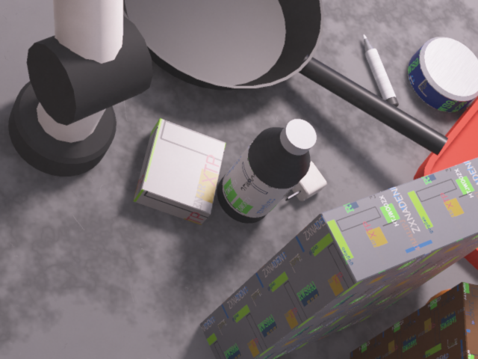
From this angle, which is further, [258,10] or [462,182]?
[258,10]

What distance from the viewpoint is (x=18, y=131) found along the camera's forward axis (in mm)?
950

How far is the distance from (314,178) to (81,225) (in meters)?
0.248

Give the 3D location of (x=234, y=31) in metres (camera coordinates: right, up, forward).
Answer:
(-0.004, 0.160, 1.130)

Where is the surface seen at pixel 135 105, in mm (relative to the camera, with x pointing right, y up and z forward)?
(-104, 74, 1046)

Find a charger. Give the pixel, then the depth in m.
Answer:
(309, 184), 1.059 m

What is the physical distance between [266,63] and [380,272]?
0.428m

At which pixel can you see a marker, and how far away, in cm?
[379, 73], 117.2 cm

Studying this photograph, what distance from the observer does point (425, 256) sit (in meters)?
0.783

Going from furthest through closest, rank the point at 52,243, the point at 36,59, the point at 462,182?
1. the point at 52,243
2. the point at 36,59
3. the point at 462,182

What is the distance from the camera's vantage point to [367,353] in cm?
97.9

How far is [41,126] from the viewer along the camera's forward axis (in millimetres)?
955

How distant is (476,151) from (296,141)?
0.341 metres

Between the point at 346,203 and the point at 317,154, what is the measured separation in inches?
2.39

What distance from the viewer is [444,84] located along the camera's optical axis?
1.172m

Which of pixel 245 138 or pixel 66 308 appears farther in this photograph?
pixel 245 138

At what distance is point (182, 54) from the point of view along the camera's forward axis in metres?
1.090

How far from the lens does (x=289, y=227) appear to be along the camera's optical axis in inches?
41.42

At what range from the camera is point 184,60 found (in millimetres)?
1088
